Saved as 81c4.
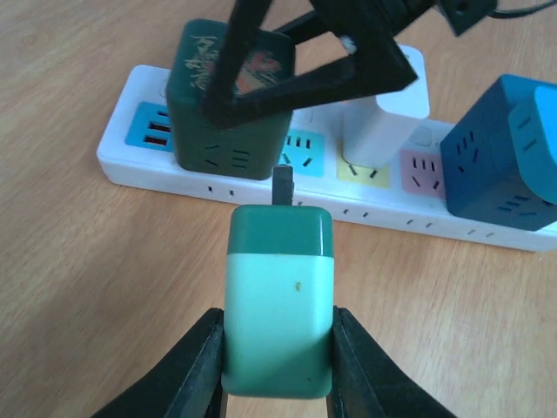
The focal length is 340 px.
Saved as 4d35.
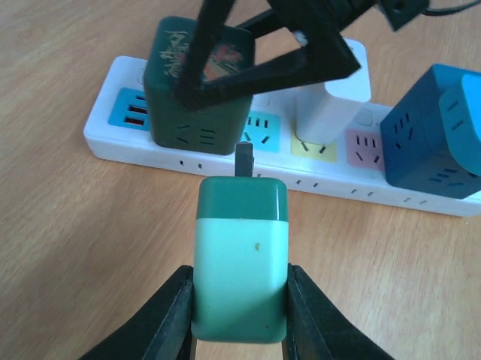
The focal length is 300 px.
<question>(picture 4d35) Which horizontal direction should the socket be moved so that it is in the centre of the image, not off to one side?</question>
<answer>Right</answer>
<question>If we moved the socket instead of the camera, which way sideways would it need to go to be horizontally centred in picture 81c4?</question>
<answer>Right</answer>
